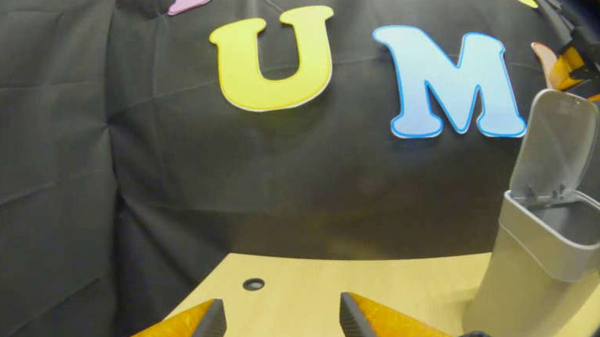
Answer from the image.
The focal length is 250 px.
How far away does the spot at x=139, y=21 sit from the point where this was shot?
66.2 centimeters.
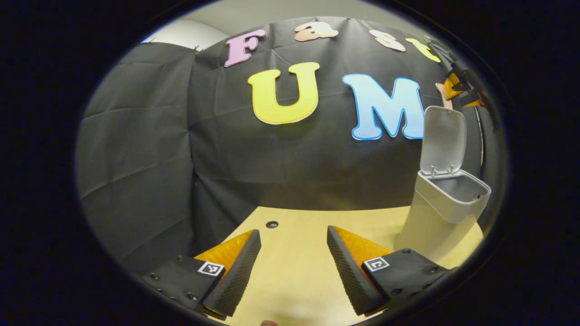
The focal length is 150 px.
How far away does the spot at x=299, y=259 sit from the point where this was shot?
38.3 centimeters.
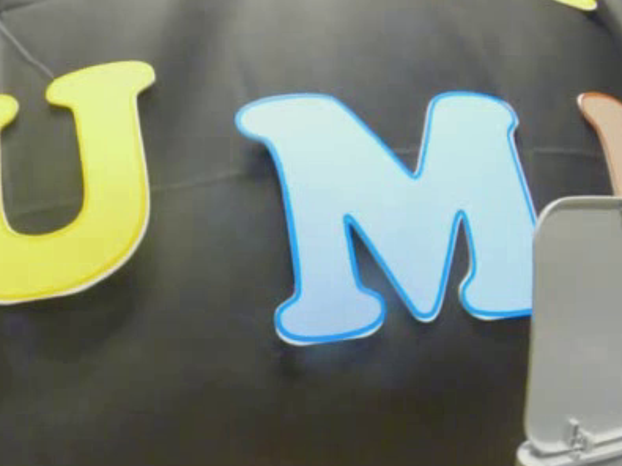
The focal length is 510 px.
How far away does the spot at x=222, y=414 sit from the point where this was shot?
52.8 centimeters.
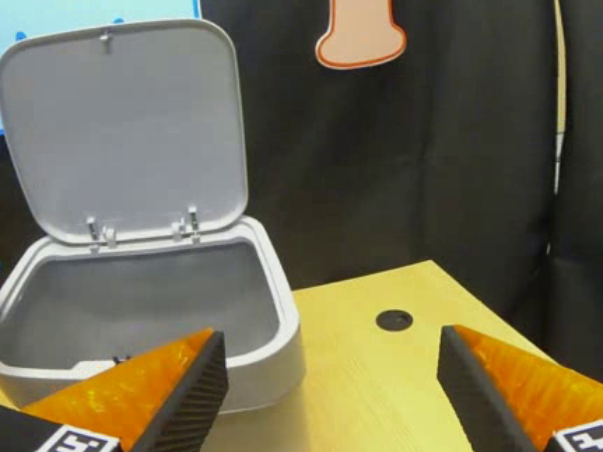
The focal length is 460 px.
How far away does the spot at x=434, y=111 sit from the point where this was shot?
68.4 centimeters.
